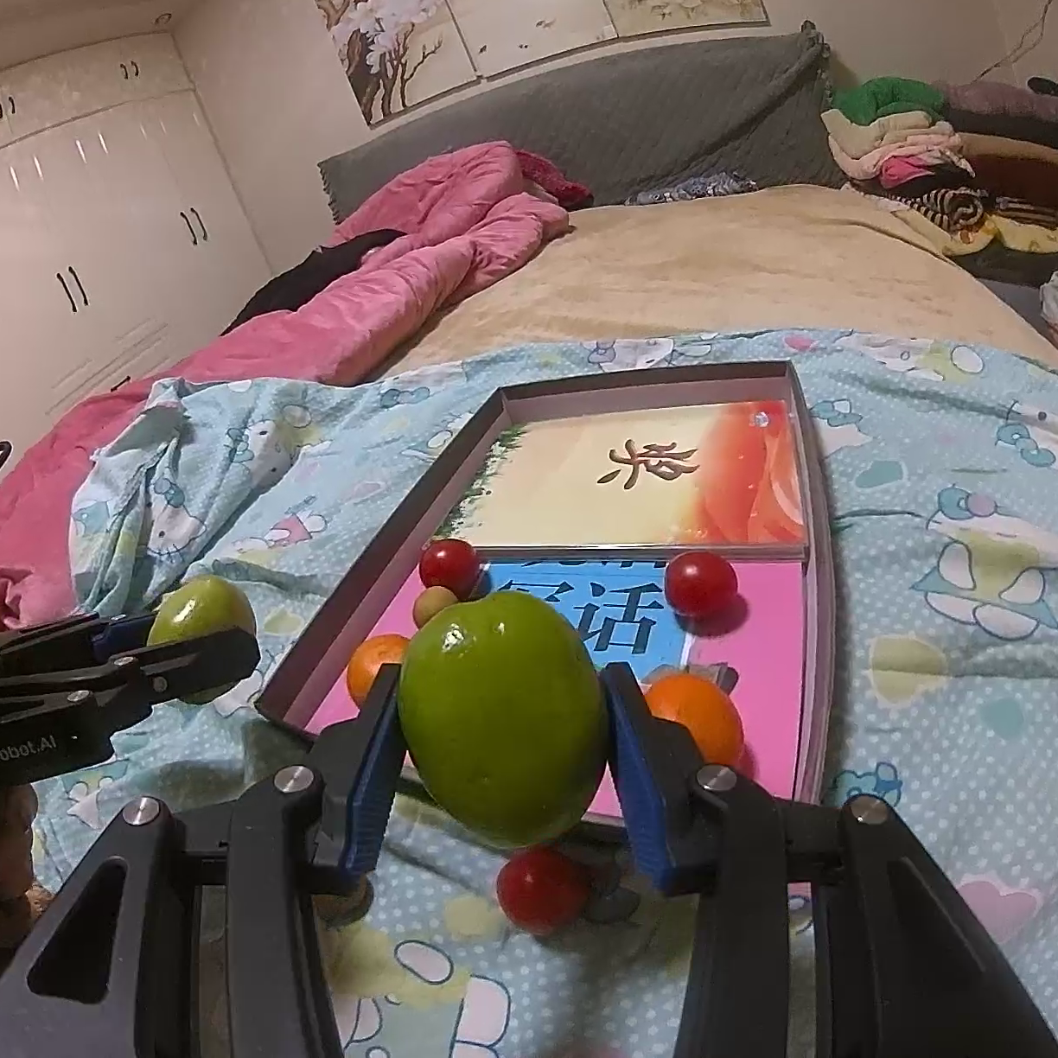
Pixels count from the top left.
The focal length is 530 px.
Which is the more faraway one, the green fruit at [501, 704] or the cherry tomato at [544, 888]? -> That would be the cherry tomato.
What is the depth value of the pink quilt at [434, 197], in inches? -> I'd estimate 59.0 inches.
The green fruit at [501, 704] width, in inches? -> 1.6 inches wide.
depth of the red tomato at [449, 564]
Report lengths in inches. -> The camera is 10.4 inches from the red tomato at [449, 564].
